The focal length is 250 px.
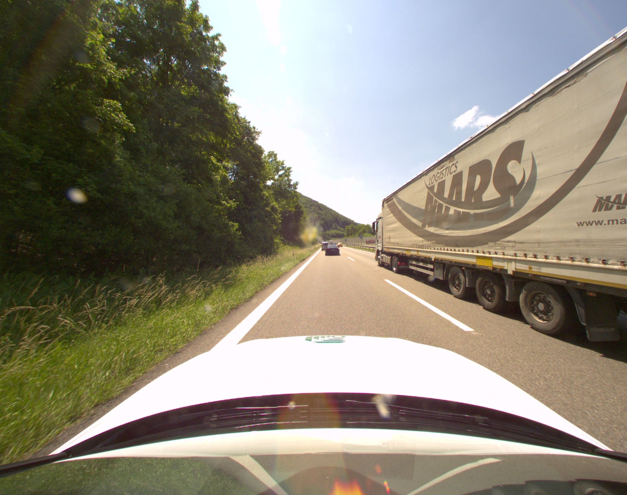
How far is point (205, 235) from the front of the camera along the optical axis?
11.8 metres

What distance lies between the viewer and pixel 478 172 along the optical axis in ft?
17.9

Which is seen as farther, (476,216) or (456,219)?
(456,219)

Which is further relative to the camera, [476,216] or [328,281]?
[328,281]

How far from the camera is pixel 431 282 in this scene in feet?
30.2

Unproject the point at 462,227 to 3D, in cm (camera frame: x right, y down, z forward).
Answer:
(378, -49, 616)

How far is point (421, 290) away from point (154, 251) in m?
9.04

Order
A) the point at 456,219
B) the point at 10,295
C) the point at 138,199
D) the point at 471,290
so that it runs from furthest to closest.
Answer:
the point at 138,199 > the point at 456,219 > the point at 471,290 > the point at 10,295

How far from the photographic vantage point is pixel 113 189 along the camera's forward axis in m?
7.11

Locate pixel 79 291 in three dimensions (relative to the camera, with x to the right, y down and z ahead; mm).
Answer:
(-4696, 880, 5219)

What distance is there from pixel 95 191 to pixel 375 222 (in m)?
14.0

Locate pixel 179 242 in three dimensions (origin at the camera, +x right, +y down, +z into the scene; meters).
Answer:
(-5.40, -0.21, 10.34)

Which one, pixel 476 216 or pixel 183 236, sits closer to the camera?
pixel 476 216

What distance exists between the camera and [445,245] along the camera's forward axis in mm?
7048

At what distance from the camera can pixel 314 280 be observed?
34.6 feet

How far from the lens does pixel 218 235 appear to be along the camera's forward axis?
12.3 metres

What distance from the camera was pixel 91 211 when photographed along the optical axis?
6.87m

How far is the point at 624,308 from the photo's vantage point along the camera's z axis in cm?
294

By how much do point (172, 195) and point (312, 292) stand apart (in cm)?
623

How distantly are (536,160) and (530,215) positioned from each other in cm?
89

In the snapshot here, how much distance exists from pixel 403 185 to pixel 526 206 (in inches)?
268

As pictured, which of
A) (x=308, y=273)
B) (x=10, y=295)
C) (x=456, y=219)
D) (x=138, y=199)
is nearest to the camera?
(x=10, y=295)

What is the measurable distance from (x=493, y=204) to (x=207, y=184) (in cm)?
1231
